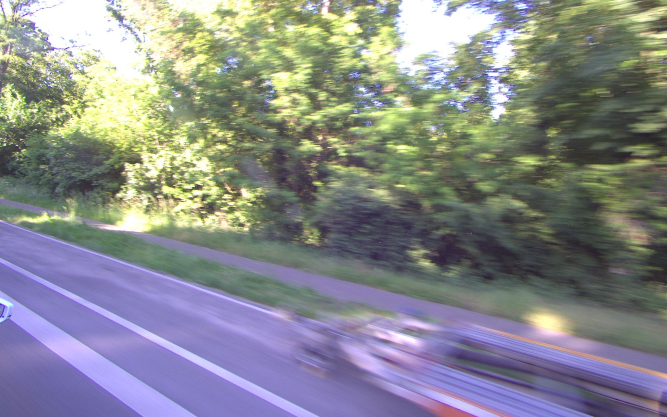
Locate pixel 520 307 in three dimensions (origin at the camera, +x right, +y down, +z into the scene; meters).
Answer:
(4.04, 1.88, 7.45)

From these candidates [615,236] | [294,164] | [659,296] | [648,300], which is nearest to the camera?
[648,300]

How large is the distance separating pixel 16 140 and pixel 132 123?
1277 cm

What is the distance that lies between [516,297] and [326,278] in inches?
180

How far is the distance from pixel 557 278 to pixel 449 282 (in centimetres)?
319

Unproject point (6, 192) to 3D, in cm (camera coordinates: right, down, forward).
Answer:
(-2147, -160, 2237)

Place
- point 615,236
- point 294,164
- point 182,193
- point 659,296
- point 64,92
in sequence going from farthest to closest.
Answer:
point 64,92, point 182,193, point 294,164, point 659,296, point 615,236

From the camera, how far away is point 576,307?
756 centimetres

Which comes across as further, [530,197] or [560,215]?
[530,197]

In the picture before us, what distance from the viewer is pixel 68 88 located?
35318 mm

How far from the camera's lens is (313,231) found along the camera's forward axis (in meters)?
12.6

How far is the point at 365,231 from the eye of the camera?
1021 cm

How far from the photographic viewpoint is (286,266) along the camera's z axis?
34.0 feet

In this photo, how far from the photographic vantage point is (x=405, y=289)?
8.50 metres

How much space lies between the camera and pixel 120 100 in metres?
18.9

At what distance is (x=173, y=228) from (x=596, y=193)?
1396cm

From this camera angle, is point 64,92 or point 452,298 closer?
point 452,298

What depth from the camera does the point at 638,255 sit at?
8.38 meters

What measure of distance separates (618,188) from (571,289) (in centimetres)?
289

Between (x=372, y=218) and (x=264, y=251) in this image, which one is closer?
(x=372, y=218)

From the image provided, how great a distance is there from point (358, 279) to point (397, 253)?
164 cm

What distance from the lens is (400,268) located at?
34.0 ft

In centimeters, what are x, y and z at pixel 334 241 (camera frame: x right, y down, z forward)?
(-1, 69, 1050)
